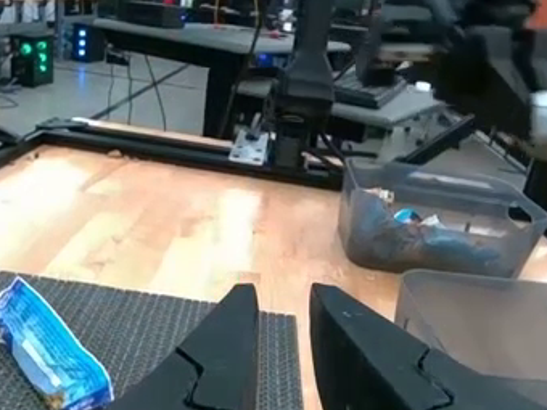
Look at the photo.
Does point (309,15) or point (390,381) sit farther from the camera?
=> The more distant is point (309,15).
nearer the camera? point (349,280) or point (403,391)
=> It looks like point (403,391) is nearer.
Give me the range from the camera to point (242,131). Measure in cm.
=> Roughly 84.9 cm.
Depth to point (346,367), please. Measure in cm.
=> 8.2 cm, roughly.
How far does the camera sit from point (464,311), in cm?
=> About 39.1 cm.
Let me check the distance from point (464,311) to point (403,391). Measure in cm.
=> Roughly 35.3 cm.
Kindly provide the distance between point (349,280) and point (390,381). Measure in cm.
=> Around 44.9 cm.
